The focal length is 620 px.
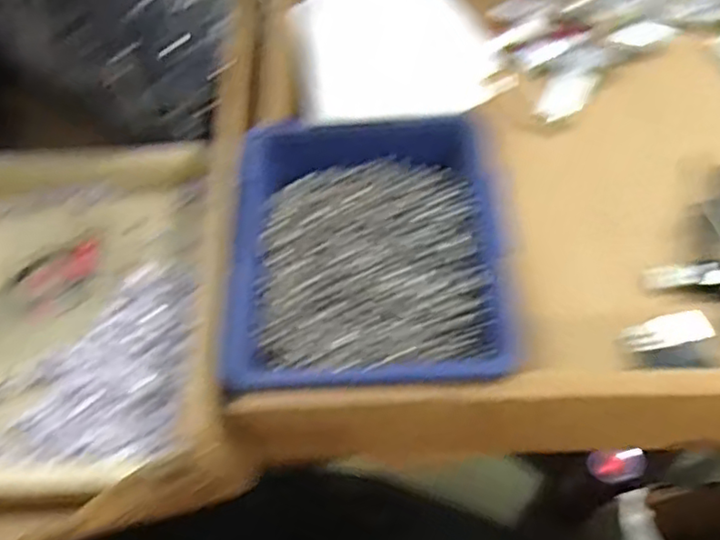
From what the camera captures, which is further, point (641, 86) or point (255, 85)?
point (641, 86)

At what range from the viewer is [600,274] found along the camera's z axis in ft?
1.097

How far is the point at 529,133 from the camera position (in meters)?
0.382

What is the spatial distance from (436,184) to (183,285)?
0.463 feet

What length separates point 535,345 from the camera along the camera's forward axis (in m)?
0.305

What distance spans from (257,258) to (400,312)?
0.073 meters

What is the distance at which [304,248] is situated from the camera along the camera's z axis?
0.309 meters

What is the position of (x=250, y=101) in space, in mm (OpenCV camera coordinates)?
(-61, -93, 346)

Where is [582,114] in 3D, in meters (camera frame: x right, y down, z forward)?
(0.140, -0.098, 0.395)

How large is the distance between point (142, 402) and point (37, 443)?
50 millimetres

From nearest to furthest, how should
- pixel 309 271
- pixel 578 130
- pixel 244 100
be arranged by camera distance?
pixel 309 271 → pixel 244 100 → pixel 578 130

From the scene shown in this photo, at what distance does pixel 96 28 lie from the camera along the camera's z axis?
319 millimetres

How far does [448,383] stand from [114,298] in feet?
0.617

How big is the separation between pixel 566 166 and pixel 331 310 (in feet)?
0.572

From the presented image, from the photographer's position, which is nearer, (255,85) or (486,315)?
(486,315)

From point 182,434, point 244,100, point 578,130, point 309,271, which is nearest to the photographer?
point 182,434

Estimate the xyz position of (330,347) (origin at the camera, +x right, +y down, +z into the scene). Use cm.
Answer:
(-1.3, 3.4, 27.7)

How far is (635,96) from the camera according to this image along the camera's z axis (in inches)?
15.73

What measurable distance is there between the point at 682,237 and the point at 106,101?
329 mm

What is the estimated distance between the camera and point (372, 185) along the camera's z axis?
32.2cm

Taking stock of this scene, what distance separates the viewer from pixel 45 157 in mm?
384

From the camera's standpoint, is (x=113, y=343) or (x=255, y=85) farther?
(x=255, y=85)

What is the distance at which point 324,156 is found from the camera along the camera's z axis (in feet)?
1.051
